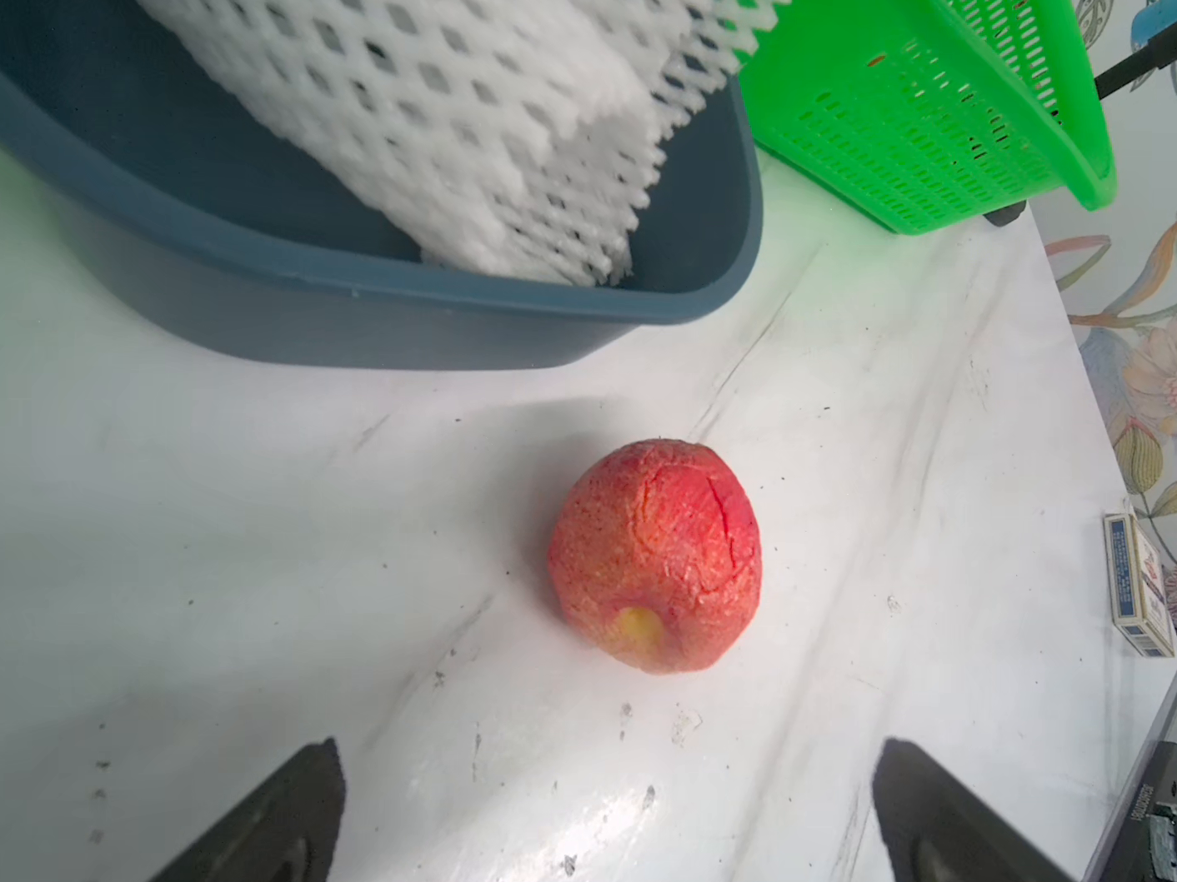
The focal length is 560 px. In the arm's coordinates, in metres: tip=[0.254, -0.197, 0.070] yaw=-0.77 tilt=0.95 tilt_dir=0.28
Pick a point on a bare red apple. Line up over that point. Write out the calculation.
Bare red apple: pixel (653, 556)
Going straight down, the gripper lands at: (476, 737)
Offset right in the picture ≈ 0.014 m
Offset up in the picture ≈ 0.037 m
Picture right, in the arm's axes = (cos(yaw), sin(yaw)) = (cos(-0.77), sin(-0.77)) = (0.718, -0.696)
Picture up, in the arm's axes = (-sin(yaw), cos(yaw)) = (0.696, 0.718)
Move = offset right × picture right + offset up × picture up = 0.014 × (0.718, -0.696) + 0.037 × (0.696, 0.718) = (0.036, 0.017) m
Goal = tip + move = (0.254, -0.197) + (0.036, 0.017) = (0.290, -0.180) m
Length of the move = √(0.036² + 0.017²) = 0.040 m
Lined up already (within 0.02 m)? 0.040 ≥ 0.02, so no
